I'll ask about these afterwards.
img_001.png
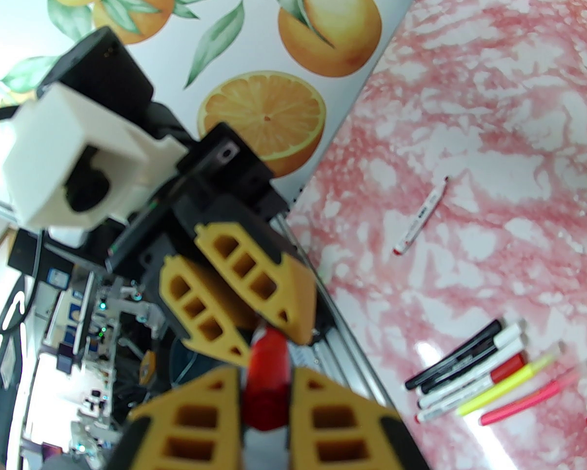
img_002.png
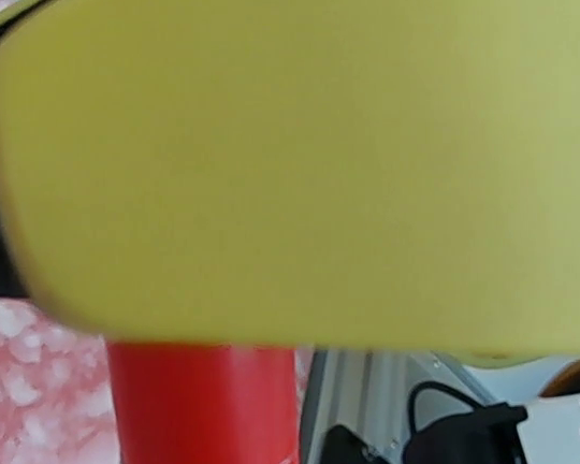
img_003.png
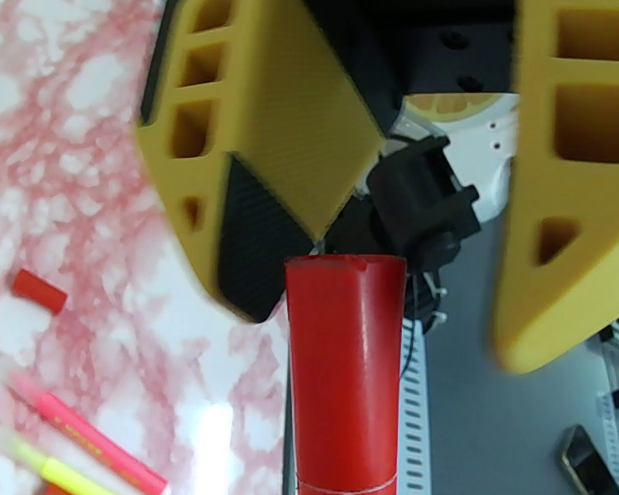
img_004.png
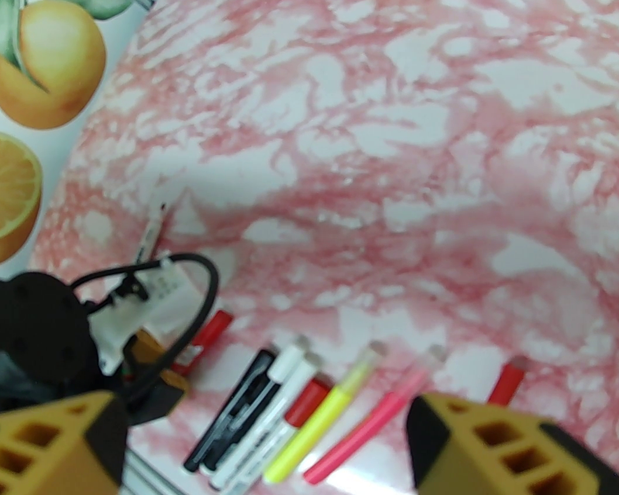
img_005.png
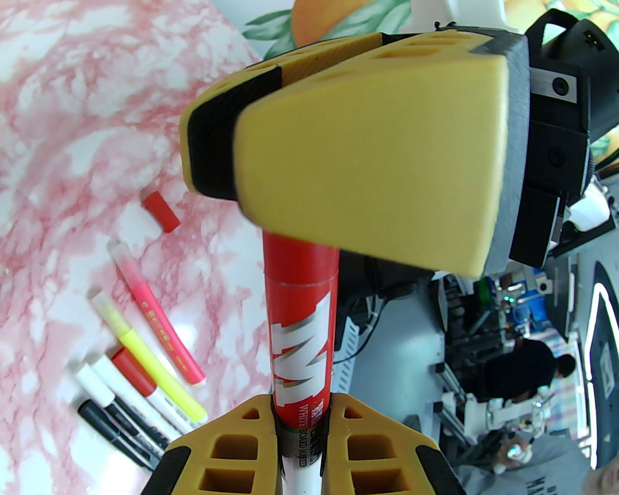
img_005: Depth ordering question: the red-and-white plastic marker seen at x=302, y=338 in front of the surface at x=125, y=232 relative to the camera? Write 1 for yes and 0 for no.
1
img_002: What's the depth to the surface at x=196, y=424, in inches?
The z-distance from the camera to the surface at x=196, y=424 is 2.1 inches.
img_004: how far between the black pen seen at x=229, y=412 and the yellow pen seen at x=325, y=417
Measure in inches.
The Euclidean distance from the black pen seen at x=229, y=412 to the yellow pen seen at x=325, y=417 measures 3.3 inches.
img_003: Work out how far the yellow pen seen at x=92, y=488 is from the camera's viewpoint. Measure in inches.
In camera coordinates, the yellow pen seen at x=92, y=488 has a depth of 10.5 inches.
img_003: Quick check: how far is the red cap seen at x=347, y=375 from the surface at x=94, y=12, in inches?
Between the red cap seen at x=347, y=375 and the surface at x=94, y=12, the distance is 21.4 inches.
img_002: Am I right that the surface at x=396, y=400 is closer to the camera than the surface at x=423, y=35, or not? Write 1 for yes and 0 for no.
0
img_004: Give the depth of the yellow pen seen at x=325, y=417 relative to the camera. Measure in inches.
As far as I can tell, the yellow pen seen at x=325, y=417 is 10.0 inches from the camera.
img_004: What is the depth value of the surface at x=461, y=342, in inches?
As far as I can tell, the surface at x=461, y=342 is 9.6 inches from the camera.
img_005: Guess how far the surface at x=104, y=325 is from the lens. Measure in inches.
The surface at x=104, y=325 appears at a camera distance of 8.1 inches.
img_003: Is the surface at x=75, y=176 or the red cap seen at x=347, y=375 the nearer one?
Comparing the surface at x=75, y=176 with the red cap seen at x=347, y=375, the nearer to the camera is the red cap seen at x=347, y=375.
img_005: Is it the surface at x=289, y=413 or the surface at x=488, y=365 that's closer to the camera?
The surface at x=289, y=413 and the surface at x=488, y=365 differ in depth, and the closer of them is the surface at x=289, y=413.
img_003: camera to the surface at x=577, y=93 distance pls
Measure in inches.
Looking through the camera, the surface at x=577, y=93 is about 2.2 inches away.
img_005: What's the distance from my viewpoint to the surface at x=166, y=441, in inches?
From where the picture was taken, the surface at x=166, y=441 is about 7.8 inches away.
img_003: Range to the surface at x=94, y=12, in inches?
The surface at x=94, y=12 lies at roughly 19.0 inches from the camera.
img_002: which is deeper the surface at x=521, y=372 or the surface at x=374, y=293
Between the surface at x=374, y=293 and the surface at x=521, y=372, the one that lies farther from the camera is the surface at x=521, y=372.
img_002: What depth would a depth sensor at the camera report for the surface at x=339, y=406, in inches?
As far as I can tell, the surface at x=339, y=406 is 21.3 inches from the camera.
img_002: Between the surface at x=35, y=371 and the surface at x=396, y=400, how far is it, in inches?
The surface at x=396, y=400 and the surface at x=35, y=371 are 13.5 inches apart.
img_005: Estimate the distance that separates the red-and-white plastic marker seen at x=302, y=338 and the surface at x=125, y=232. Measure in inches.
The vector from the red-and-white plastic marker seen at x=302, y=338 to the surface at x=125, y=232 has a length of 9.1 inches.
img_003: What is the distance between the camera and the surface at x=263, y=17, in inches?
The range from the camera to the surface at x=263, y=17 is 3.3 inches.
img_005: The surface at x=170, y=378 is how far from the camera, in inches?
The distance between the lens and the surface at x=170, y=378 is 8.7 inches.
